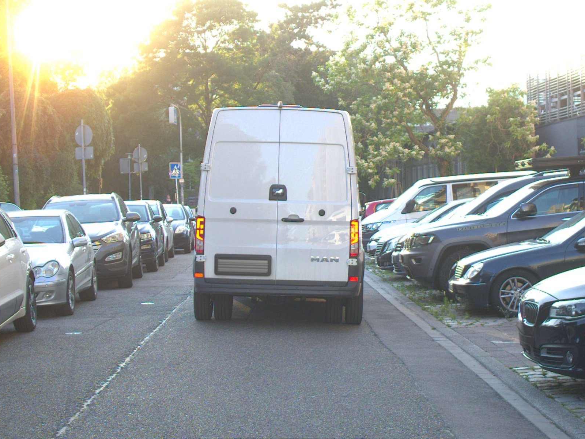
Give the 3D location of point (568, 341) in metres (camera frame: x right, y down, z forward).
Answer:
(2.03, 0.89, 9.25)

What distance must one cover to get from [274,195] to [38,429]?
20.2ft

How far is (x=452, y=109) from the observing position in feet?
212

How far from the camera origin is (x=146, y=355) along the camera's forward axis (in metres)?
12.0

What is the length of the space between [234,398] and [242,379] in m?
0.90

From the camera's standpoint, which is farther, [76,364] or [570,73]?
[570,73]

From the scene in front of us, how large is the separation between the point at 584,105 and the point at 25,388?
67323mm

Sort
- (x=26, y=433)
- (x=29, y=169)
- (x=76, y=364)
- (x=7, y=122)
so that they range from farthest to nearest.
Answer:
(x=7, y=122), (x=29, y=169), (x=76, y=364), (x=26, y=433)

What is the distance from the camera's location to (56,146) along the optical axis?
43.5 m

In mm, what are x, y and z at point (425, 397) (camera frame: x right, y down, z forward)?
(1022, 1361, 9667)

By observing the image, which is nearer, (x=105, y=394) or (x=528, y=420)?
(x=528, y=420)

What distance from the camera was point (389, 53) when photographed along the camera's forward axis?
59.0 m

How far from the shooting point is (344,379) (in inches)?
412

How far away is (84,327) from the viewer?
14.9 m

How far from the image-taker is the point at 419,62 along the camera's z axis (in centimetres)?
6020

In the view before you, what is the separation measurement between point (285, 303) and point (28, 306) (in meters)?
3.12

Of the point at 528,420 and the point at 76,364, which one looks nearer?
the point at 528,420

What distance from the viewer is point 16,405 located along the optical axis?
30.1 feet

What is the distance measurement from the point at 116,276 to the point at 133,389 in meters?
11.6

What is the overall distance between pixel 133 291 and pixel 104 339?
7.15 m

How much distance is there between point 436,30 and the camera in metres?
63.8

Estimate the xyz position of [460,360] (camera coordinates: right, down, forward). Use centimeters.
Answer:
(162, 135, 1206)

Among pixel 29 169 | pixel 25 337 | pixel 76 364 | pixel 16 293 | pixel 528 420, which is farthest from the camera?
pixel 29 169
